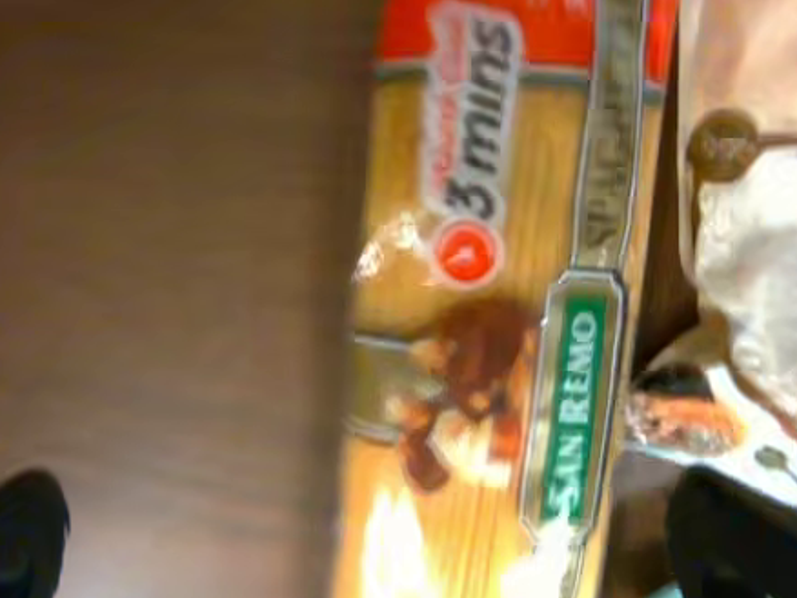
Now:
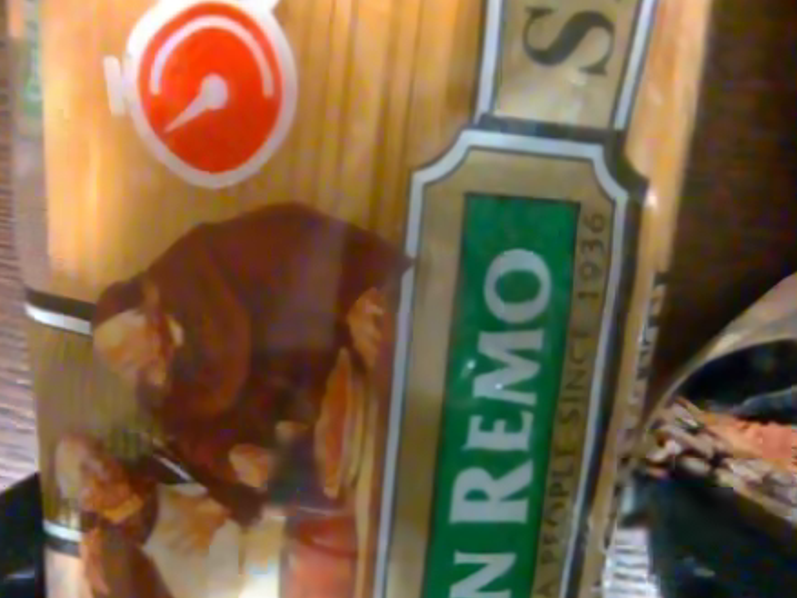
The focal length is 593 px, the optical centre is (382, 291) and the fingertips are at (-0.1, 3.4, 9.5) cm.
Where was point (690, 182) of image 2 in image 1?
[644, 290]
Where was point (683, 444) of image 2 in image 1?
[641, 416]
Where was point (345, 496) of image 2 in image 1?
[518, 411]
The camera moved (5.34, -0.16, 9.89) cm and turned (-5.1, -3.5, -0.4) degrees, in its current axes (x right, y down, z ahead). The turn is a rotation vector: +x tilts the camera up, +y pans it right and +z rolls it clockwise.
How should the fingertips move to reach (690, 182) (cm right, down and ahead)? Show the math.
Match in image 1: (644, 290)
Lens distortion: small
Without the rotation = (644, 290) rotated by (5.1, 3.5, 0.4) degrees = (690, 238)
Parallax in y = 238 - 182 = 56 px
Pixels from centre = 238 - 291 = -53 px
Depth = (focal length * move down - pixels from centre * move ahead) / parallax = (593 * (-0.16) - (-53) * 9.89) / 56 = (-94.88 - (-524.17)) / 56 = 429.29 / 56 = 7.7 cm
Right of the camera = (x - centre x) * depth / focal length = (690 - 382) * 7.7 / 593 = 4.0 cm
Down from the camera = (y - centre y) * depth / focal length = (182 - 291) * 7.7 / 593 = -1.4 cm
From the fingertips = (right, down, depth) - fingertips = (4.0, -1.4, 7.7) - (-0.1, 3.4, 9.5) = (4.1, -4.8, -1.8) cm
Between the fingers? no
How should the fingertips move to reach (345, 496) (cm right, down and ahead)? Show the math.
Match in image 1: (518, 411)
Lens distortion: small
Without the rotation = (518, 411) rotated by (5.1, 3.5, 0.4) degrees = (554, 359)
Parallax in x = 554 - 345 = 209 px
Pixels from centre = 554 - 382 = 172 px
Depth = (focal length * move right - pixels from centre * move ahead) / parallax = (593 * 5.34 - 172 * 9.89) / 209 = (3166.62 - 1701.08) / 209 = 1465.54 / 209 = 7.0 cm
Right of the camera = (x - centre x) * depth / focal length = (345 - 382) * 7.0 / 593 = -0.4 cm
Down from the camera = (y - centre y) * depth / focal length = (496 - 291) * 7.0 / 593 = 2.4 cm
From the fingertips = (right, down, depth) - fingertips = (-0.4, 2.4, 7.0) - (-0.1, 3.4, 9.5) = (-0.3, -1.0, -2.5) cm
Between the fingers? no
